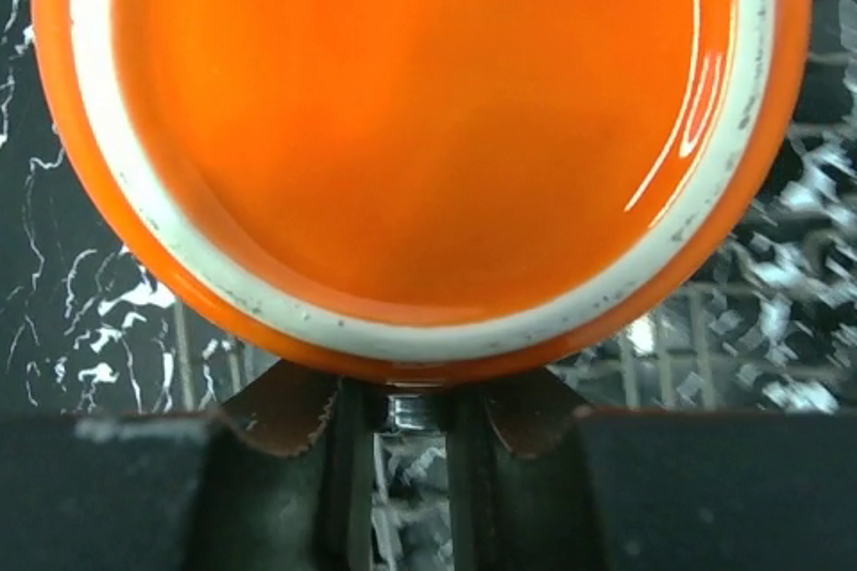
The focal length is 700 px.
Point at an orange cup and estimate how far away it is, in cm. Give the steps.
Position in the image: (421, 56)
Endpoints: (43, 75), (800, 75)
Apparent size = 800 - 43 = 757 px
True size ≈ 8.8 cm
Distance from the camera = focal length · true size / apparent size = 700 · 8.8 / 757 = 8.1 cm
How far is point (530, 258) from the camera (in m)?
0.088
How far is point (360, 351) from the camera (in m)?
0.087
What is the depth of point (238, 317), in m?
0.085
